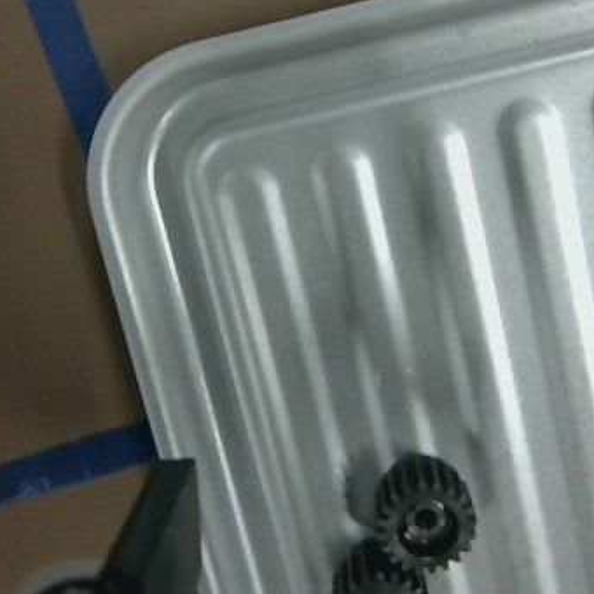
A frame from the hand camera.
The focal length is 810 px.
The camera's distance to the small black bearing gear @ (425,509) comes out to 175 mm.
The small black bearing gear @ (425,509) measures 20 mm across.
